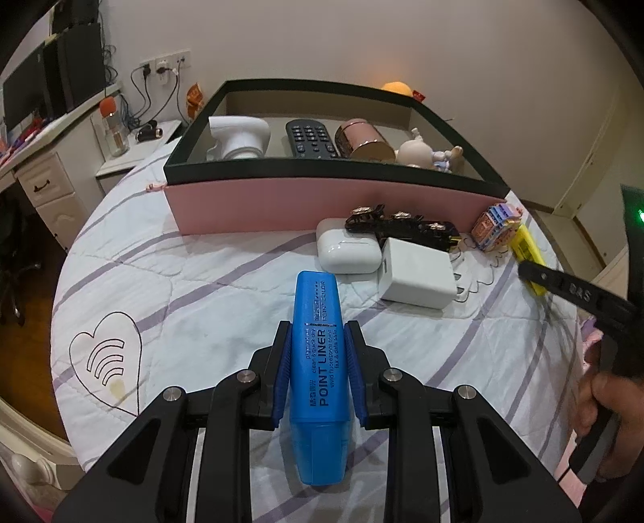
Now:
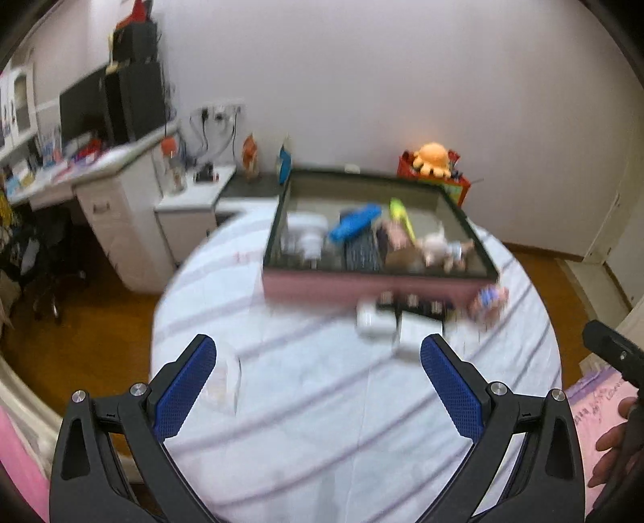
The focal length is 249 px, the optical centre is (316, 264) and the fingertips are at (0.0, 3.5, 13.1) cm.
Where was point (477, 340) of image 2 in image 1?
[492, 277]
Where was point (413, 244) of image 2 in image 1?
[387, 142]
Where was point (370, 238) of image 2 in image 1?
[329, 147]
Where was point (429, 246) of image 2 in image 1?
[408, 151]
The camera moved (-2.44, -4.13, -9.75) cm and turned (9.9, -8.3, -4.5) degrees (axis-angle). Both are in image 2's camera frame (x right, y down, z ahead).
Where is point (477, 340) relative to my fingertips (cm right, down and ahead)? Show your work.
In image 1: (492, 277)
Lens distortion: too large to triangulate
Estimated depth ~ 24.2 cm
Right of the camera ~ 19.4 cm
Down from the camera ~ 9.1 cm
From the fingertips = (right, down, depth) - fingertips = (19.4, 9.1, 24.2) - (0.0, 3.5, 13.1) = (19.4, 5.6, 11.1) cm
Between the fingers? no
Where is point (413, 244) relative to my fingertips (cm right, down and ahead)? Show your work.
In image 1: (387, 142)
Lens distortion: too large to triangulate
Estimated depth ~ 29.3 cm
Right of the camera ~ 12.2 cm
Down from the camera ~ -2.6 cm
From the fingertips = (right, down, depth) - fingertips = (12.2, -2.6, 29.3) - (0.0, 3.5, 13.1) = (12.2, -6.1, 16.2) cm
Between the fingers? no
